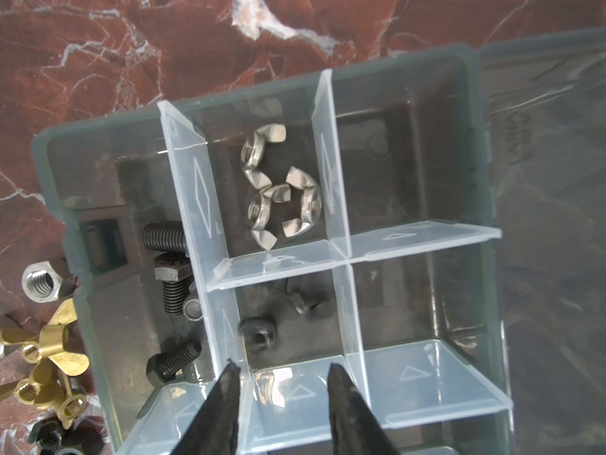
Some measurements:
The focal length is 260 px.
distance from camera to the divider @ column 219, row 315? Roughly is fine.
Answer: 12cm
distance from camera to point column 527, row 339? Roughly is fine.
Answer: 18cm
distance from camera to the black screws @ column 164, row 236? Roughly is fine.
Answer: 14cm
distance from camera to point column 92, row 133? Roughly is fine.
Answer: 11cm
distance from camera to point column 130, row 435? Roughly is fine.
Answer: 13cm
